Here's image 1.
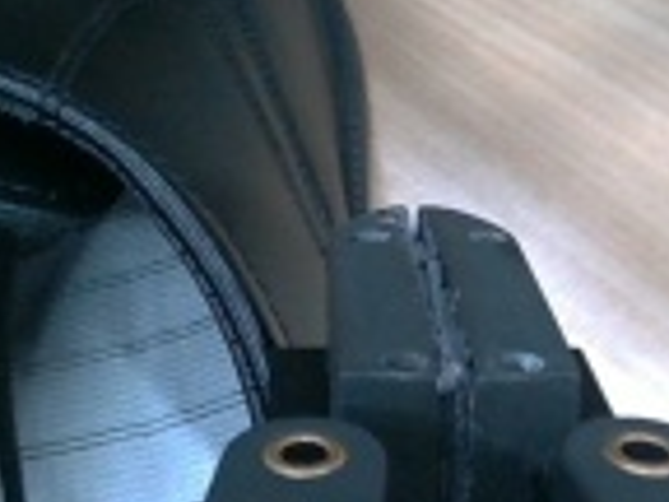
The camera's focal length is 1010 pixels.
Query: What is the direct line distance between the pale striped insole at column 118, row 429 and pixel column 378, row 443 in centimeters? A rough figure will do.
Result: 12 centimetres.
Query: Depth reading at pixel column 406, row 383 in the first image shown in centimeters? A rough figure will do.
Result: 8 centimetres.
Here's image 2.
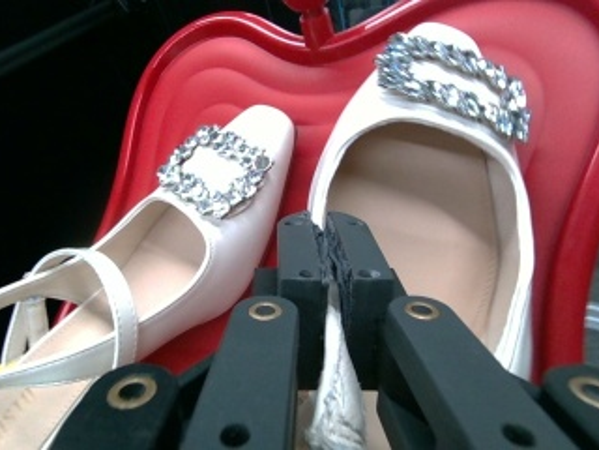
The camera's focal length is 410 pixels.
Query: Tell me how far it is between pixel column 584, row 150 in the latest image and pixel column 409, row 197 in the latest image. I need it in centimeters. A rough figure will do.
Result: 7 centimetres.
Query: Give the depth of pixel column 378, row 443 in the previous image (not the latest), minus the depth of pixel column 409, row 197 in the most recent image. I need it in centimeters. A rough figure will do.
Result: -10 centimetres.
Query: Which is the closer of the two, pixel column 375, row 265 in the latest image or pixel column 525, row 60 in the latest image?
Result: Pixel column 375, row 265 in the latest image.
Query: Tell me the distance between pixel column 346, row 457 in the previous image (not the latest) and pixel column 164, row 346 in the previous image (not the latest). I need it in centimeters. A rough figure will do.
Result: 12 centimetres.
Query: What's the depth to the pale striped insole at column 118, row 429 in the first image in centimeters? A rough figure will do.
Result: 19 centimetres.
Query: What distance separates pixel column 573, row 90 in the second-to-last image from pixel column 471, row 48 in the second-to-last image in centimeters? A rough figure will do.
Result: 2 centimetres.
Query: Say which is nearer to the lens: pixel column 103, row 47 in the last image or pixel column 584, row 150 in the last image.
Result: Pixel column 584, row 150 in the last image.
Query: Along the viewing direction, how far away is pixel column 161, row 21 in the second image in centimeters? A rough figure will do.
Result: 118 centimetres.
